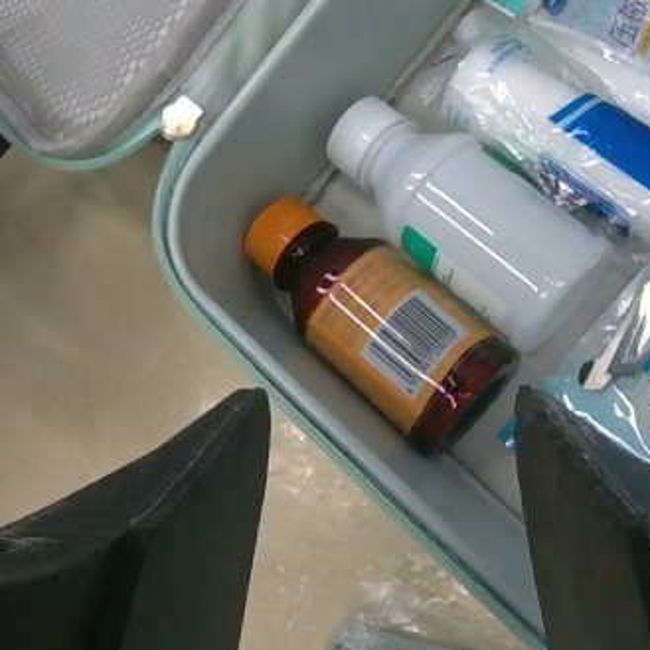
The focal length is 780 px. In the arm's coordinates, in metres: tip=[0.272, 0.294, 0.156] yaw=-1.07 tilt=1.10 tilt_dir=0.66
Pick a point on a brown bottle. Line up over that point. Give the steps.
Brown bottle: at (421, 358)
Spot straight below the gripper: (497, 435)
Error right in the picture ≈ -0.016 m
Error up in the picture ≈ 0.021 m
Picture right, in the arm's axes = (cos(yaw), sin(yaw)) = (cos(-1.07), sin(-1.07)) = (0.480, -0.877)
Picture up, in the arm's axes = (-sin(yaw), cos(yaw)) = (0.877, 0.480)
Move = error right × picture right + error up × picture up = -0.016 × (0.480, -0.877) + 0.021 × (0.877, 0.480) = (0.011, 0.024) m
Goal = tip + move = (0.272, 0.294) + (0.011, 0.024) = (0.283, 0.318) m
Distance to move = √(0.011² + 0.024²) = 0.026 m
Lined up to begin with (within 0.02 m)? 0.026 ≥ 0.02, so no
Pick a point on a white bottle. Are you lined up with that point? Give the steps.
White bottle: at (465, 220)
Spot straight below the gripper: (497, 435)
Error right in the picture ≈ -0.001 m
Error up in the picture ≈ 0.064 m
Picture right, in the arm's axes = (cos(yaw), sin(yaw)) = (cos(-1.07), sin(-1.07)) = (0.480, -0.877)
Picture up, in the arm's axes = (-sin(yaw), cos(yaw)) = (0.877, 0.480)
Move = error right × picture right + error up × picture up = -0.001 × (0.480, -0.877) + 0.064 × (0.877, 0.480) = (0.056, 0.032) m
Goal = tip + move = (0.272, 0.294) + (0.056, 0.032) = (0.328, 0.326) m
Distance to move = √(0.056² + 0.032²) = 0.064 m
Lined up (within 0.02 m)? 0.064 ≥ 0.02, so no
